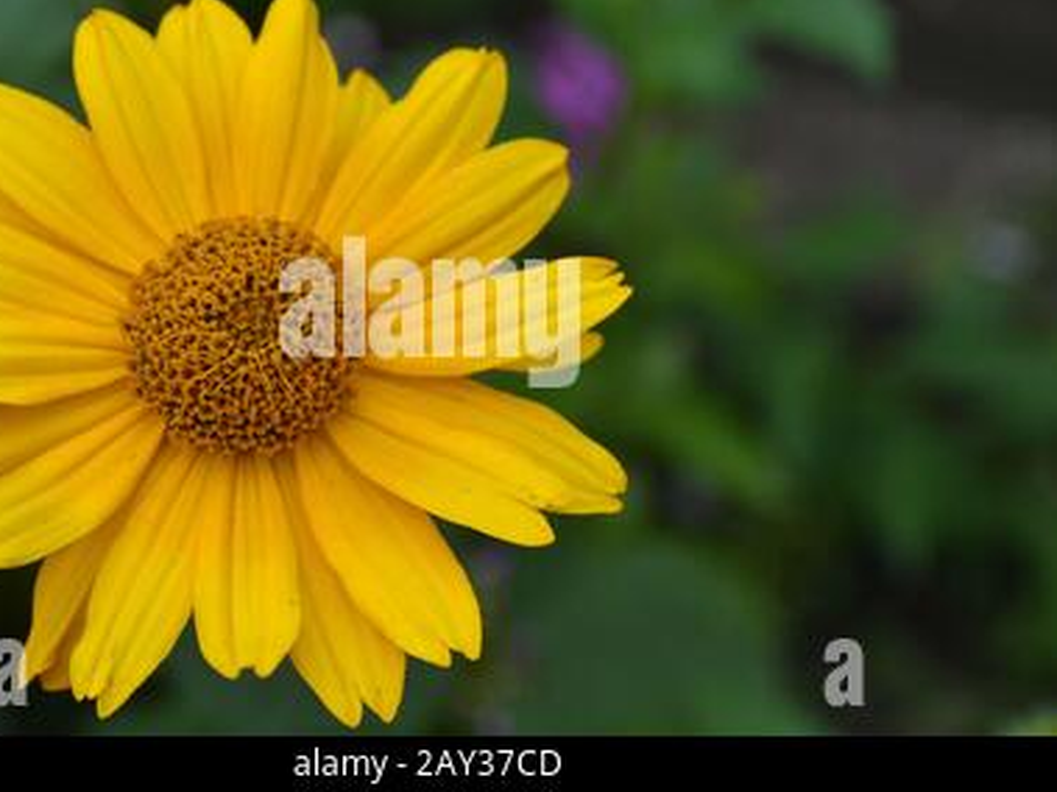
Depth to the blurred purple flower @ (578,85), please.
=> 35.3 cm
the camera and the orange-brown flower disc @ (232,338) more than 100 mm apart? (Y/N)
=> Y
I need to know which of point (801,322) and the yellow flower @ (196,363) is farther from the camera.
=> Point (801,322)
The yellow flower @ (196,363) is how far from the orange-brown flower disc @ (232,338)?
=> 0.4 cm
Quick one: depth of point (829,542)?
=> 37.0 cm
